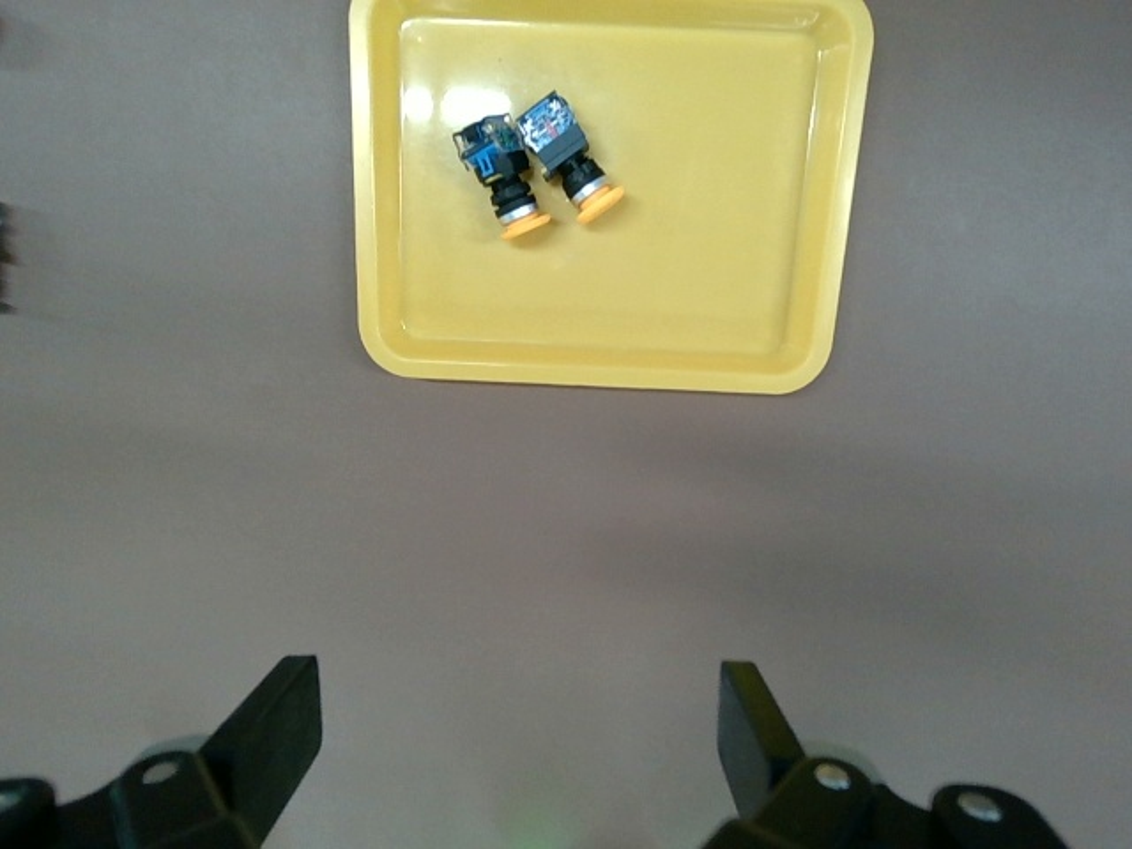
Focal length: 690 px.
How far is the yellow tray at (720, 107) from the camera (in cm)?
46.7
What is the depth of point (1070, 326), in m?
0.496
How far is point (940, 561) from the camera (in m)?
0.538
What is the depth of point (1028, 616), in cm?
54.8
